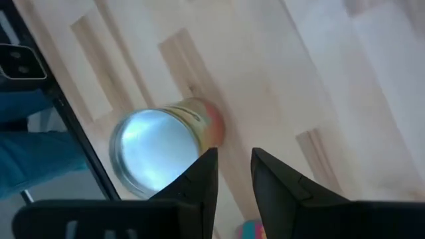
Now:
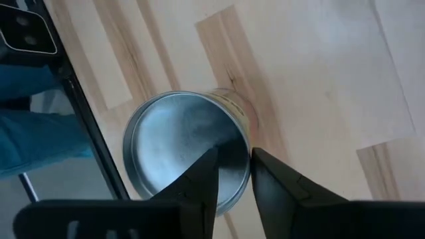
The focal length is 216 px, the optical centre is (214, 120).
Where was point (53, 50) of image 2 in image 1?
[43, 76]
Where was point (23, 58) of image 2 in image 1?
[18, 85]
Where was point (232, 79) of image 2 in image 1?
[191, 88]
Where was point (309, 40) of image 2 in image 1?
[247, 51]
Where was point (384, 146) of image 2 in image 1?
[316, 129]
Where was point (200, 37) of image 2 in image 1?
[162, 55]
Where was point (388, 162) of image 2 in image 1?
[321, 144]
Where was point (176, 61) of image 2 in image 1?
[145, 76]
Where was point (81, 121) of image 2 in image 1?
[72, 133]
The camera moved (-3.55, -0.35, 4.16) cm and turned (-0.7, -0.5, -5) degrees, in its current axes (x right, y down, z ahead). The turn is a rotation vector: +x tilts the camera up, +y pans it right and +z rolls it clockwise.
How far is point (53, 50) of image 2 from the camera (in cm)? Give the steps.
In image 1: (43, 76)
Lens distortion: small
With the camera's turn undone = (43, 76) rotated by (0.7, 0.5, 5) degrees = (50, 59)
Parallax in y = 59 - 50 = 9 px, too small to triangulate
Depth by eye ≈ 21.2 cm
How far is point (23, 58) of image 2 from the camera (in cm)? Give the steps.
In image 1: (18, 85)
Lens distortion: small
With the camera's turn undone = (18, 85) rotated by (0.7, 0.5, 5) degrees = (25, 66)
Parallax in y = 66 - 58 = 8 px, too small to triangulate
Depth by eye ≈ 19.3 cm
